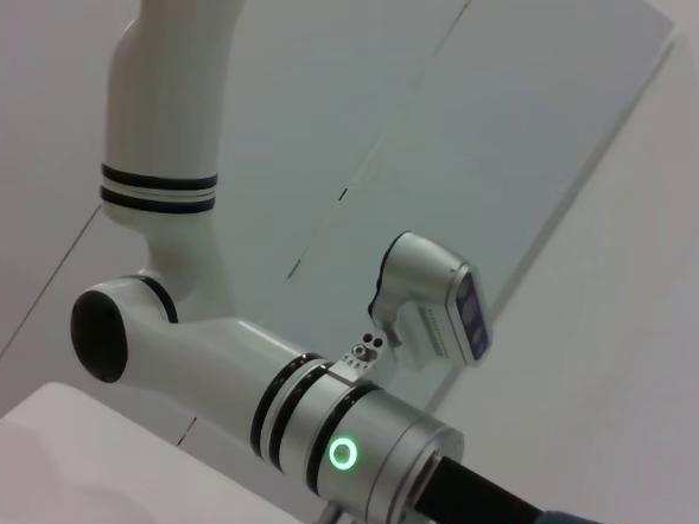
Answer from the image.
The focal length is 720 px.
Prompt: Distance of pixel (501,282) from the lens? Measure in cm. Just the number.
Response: 123.7

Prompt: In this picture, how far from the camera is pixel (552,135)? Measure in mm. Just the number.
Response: 1214

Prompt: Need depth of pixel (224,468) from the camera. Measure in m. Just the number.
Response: 1.232

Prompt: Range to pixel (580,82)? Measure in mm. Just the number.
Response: 1210

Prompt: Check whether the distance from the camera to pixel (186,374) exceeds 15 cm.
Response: Yes

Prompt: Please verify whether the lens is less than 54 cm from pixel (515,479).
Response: No

